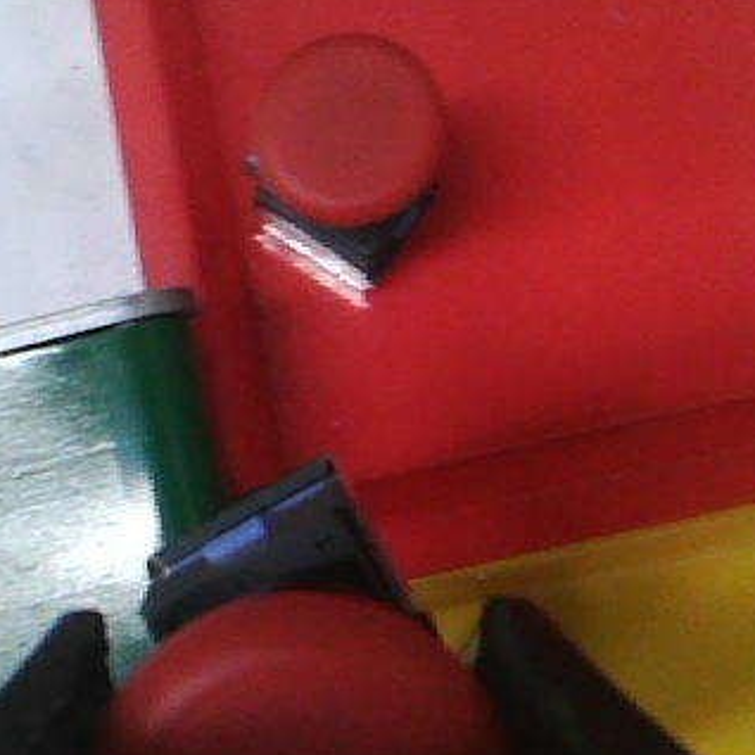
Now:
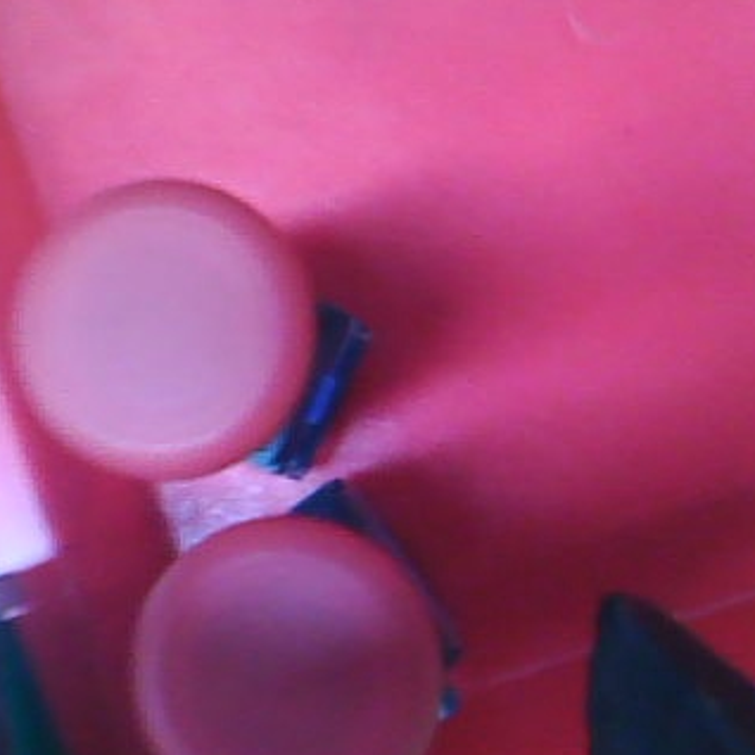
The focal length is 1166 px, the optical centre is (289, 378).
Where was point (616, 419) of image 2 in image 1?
[595, 286]
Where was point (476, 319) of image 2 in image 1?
[509, 203]
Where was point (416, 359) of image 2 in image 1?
[463, 225]
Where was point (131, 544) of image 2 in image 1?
[248, 316]
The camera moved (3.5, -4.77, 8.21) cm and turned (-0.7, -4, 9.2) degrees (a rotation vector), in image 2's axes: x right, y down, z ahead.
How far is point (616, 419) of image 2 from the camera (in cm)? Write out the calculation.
Same point in image 1: (595, 286)
Lens distortion: small
With the camera's turn undone = (595, 286) rotated by (0.7, 4, -9.2) degrees = (663, 214)
Shift in y = 214 - 419 = -205 px
Pixels from centre = 214 - 378 = -164 px
Depth = (focal length * move down - pixels from centre * move ahead) / shift = (1166 * (-4.77) - (-164) * 8.21) / (-205) = (-5561.82 - (-1346.44)) / (-205) = -4215.38 / (-205) = 20.6 cm
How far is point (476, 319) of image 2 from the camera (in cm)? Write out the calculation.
Same point in image 1: (509, 203)
Lens distortion: small
With the camera's turn undone = (509, 203) rotated by (0.7, 4, -9.2) degrees = (562, 146)
Shift in y = 146 - 319 = -173 px
Pixels from centre = 146 - 378 = -232 px
Depth = (focal length * move down - pixels from centre * move ahead) / shift = (1166 * (-4.77) - (-232) * 8.21) / (-173) = (-5561.82 - (-1904.72)) / (-173) = -3657.1 / (-173) = 21.1 cm
